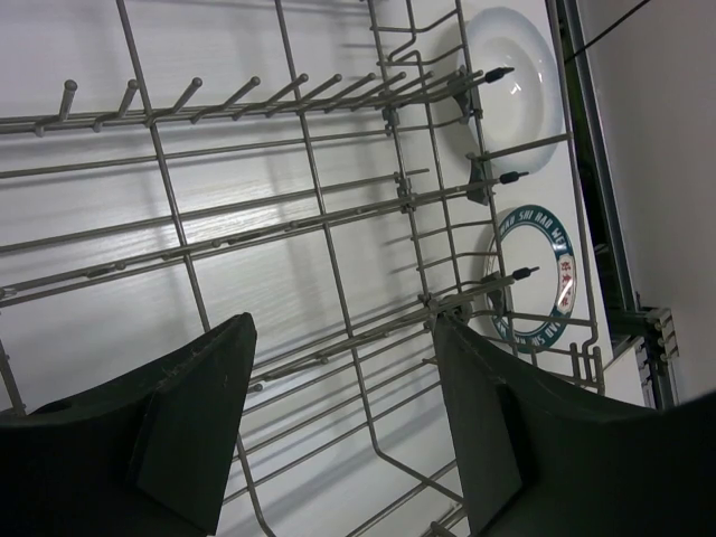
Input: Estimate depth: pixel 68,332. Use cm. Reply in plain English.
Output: The camera sees pixel 68,332 at a depth of 27.1 centimetres.
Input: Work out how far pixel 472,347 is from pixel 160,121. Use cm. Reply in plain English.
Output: The direct distance between pixel 472,347 and pixel 160,121 works out to 27.7 centimetres.
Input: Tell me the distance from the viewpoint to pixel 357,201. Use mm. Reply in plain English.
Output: The camera is separated from pixel 357,201 by 403 millimetres.
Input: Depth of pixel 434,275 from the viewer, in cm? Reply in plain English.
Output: In camera coordinates, pixel 434,275 has a depth of 45.7 centimetres.
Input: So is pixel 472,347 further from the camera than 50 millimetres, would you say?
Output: yep
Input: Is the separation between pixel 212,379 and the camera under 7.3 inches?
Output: yep
